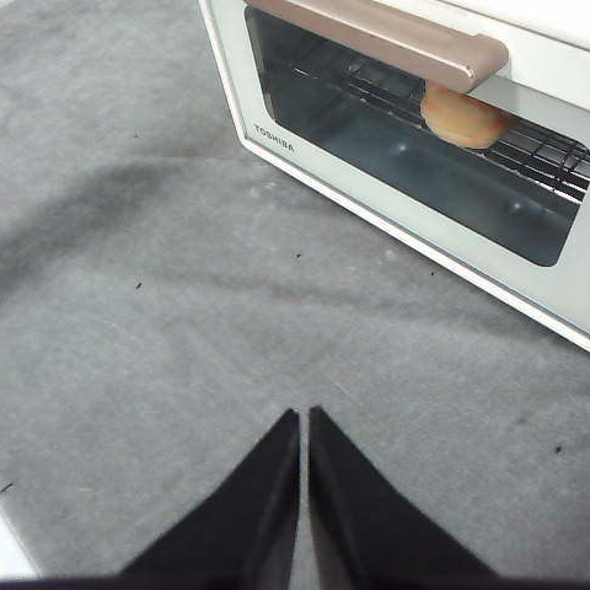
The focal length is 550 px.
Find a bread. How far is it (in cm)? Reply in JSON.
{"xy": [461, 119], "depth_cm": 29.7}
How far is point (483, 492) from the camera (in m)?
0.309
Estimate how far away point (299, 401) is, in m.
0.352
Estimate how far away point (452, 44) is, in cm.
22.7
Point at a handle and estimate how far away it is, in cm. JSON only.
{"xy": [440, 54], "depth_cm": 22.3}
